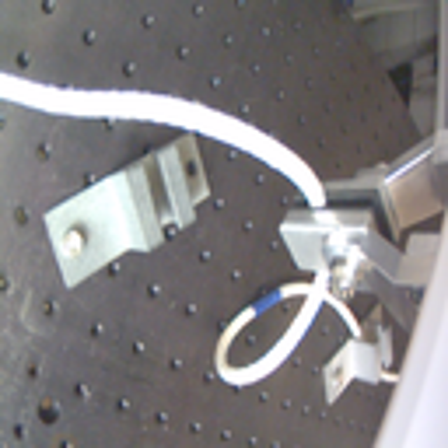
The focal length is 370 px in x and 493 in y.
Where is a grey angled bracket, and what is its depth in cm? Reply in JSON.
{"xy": [131, 208], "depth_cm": 16.2}
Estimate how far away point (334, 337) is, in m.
0.291
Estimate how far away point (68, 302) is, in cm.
16.7
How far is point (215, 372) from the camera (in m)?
0.219
